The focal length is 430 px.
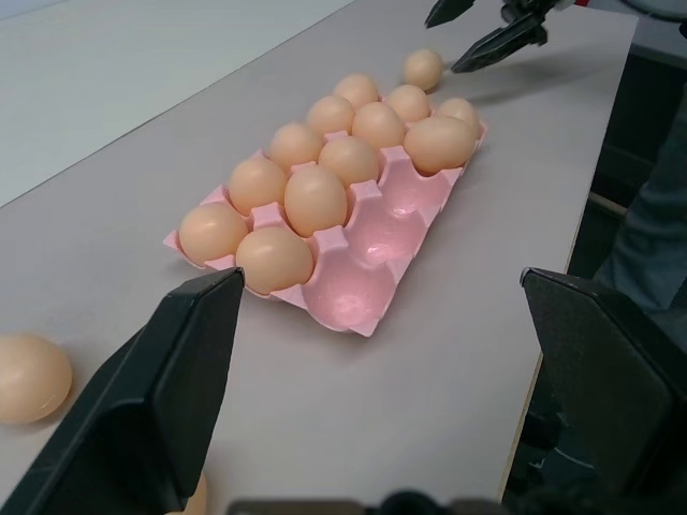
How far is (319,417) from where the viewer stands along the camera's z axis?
0.20 m

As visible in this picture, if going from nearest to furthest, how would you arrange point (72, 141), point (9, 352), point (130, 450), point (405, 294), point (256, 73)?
point (130, 450) → point (9, 352) → point (405, 294) → point (72, 141) → point (256, 73)

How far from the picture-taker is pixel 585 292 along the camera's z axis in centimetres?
8.0

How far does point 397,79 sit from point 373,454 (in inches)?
15.03

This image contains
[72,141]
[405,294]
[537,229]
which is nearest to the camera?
[405,294]

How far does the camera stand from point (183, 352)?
0.07 metres

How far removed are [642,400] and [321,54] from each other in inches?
20.03

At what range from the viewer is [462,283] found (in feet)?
0.86

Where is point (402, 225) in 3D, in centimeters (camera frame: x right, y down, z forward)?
(3.6, -2.1, 26.5)

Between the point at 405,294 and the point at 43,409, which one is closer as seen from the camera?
the point at 43,409

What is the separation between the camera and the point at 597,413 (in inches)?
2.97

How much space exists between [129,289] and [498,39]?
0.37 metres

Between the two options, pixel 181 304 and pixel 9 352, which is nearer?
pixel 181 304

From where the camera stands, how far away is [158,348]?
65 millimetres

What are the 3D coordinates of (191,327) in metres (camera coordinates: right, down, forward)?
(-0.025, 0.011, 0.070)

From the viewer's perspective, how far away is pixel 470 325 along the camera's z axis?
0.24 metres

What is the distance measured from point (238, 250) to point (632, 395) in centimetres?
18.9

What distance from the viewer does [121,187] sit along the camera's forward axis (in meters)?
0.32

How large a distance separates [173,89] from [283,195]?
255 mm

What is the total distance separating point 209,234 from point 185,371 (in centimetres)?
17.6

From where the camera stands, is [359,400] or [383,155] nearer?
[359,400]

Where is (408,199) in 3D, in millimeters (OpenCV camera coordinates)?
(45, -42, 294)

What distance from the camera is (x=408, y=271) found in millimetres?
268
